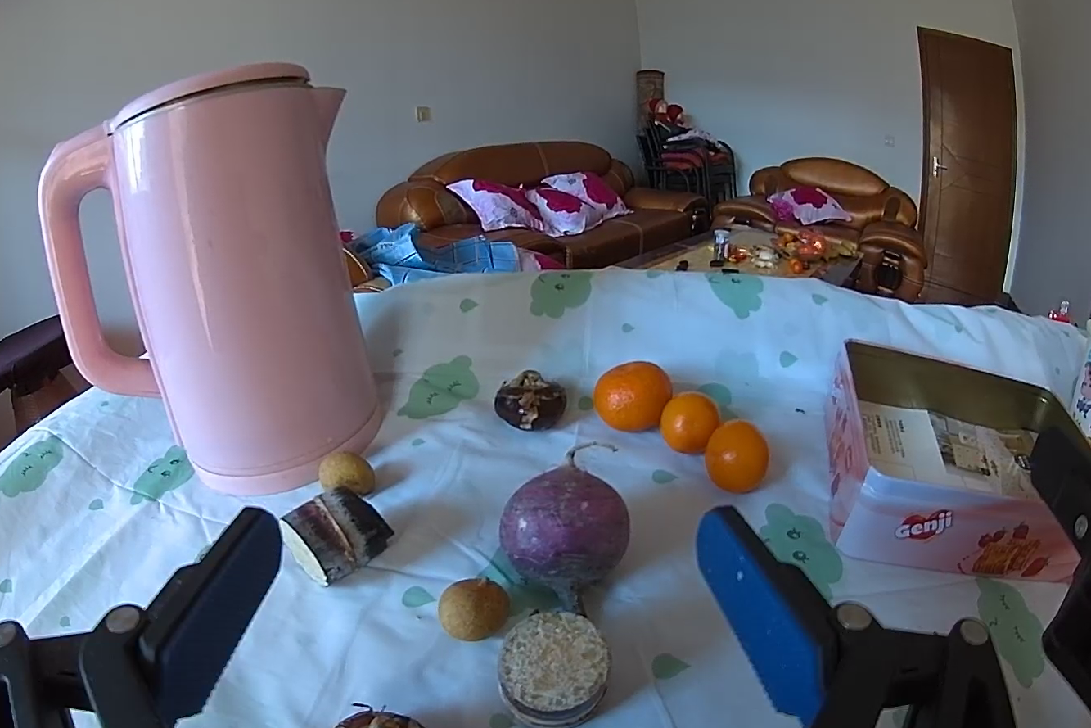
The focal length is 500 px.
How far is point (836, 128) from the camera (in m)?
2.94
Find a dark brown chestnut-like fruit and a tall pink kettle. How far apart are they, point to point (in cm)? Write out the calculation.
Dark brown chestnut-like fruit: at (531, 400), depth ~ 29.3 cm
Tall pink kettle: at (213, 168), depth ~ 20.0 cm
Gap across the image ~ 19.4 cm
Depth gap = 29.3 - 20.0 = 9.3 cm
Distance = sqrt(gap across the image**2 + depth gap**2) = sqrt(19.4**2 + 9.3**2) = 21.5 cm
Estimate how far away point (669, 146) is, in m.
3.60
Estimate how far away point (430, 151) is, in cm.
275.2
